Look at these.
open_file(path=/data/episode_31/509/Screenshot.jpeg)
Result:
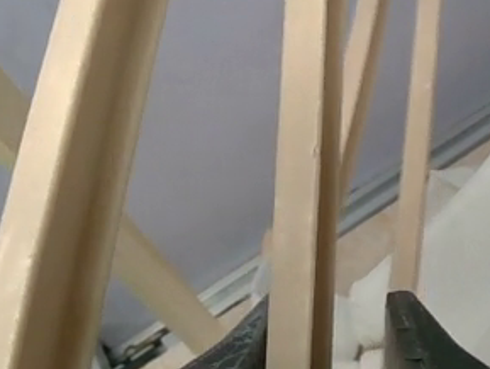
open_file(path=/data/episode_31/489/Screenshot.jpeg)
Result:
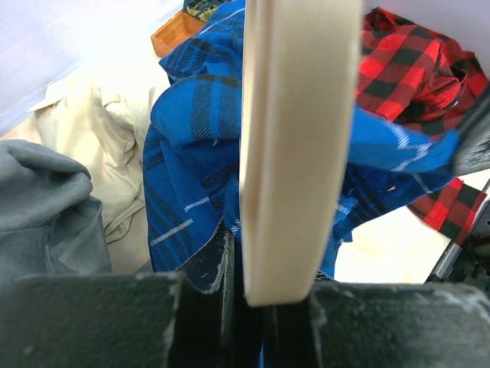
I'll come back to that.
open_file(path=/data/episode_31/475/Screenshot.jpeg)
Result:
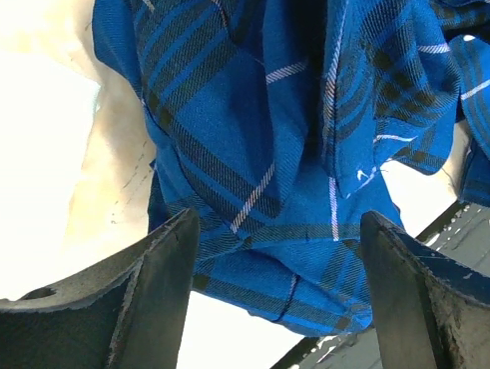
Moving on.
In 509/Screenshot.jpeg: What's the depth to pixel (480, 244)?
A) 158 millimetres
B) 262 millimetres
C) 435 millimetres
C
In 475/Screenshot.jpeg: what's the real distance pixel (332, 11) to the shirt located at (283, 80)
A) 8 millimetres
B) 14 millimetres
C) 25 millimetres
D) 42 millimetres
D
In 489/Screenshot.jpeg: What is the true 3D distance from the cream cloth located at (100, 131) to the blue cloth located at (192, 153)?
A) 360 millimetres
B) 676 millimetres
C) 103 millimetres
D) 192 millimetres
A
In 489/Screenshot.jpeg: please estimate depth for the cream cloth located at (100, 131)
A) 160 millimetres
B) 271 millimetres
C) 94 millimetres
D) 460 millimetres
D
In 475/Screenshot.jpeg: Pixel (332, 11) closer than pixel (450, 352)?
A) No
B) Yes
A
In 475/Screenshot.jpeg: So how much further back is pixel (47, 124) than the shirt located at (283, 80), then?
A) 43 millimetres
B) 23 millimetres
A
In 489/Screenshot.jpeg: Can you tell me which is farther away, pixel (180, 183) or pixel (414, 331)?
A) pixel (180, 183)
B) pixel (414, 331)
A
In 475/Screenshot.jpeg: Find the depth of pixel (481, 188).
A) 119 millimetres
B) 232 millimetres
B
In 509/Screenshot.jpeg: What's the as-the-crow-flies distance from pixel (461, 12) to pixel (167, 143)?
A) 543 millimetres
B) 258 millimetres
B
